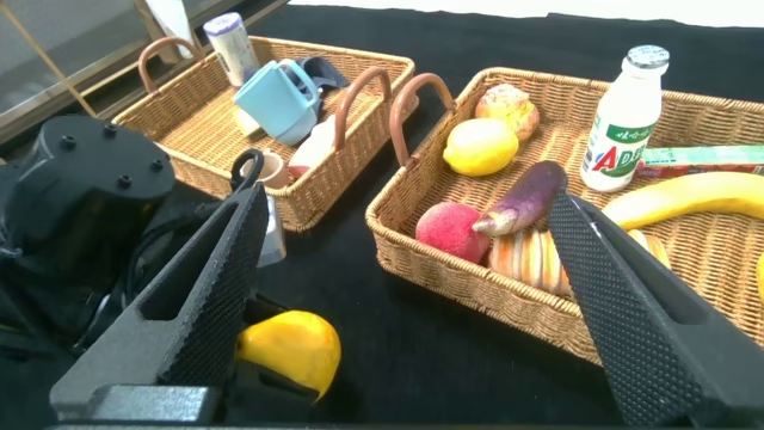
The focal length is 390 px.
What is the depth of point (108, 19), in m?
2.202
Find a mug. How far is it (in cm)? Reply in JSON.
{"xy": [269, 97], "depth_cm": 53.6}
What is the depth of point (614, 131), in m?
0.362
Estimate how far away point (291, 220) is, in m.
0.461
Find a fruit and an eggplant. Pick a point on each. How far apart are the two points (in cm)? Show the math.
Fruit: pixel (481, 147), depth ≈ 43.4 cm
Eggplant: pixel (523, 207), depth ≈ 34.2 cm
Gap in the image plane ≈ 7.1 cm
Depth gap = 43.4 − 34.2 = 9.2 cm
Total distance = √(gap in the image plane² + depth gap²) = √(7.1² + 9.2²) = 11.6 cm
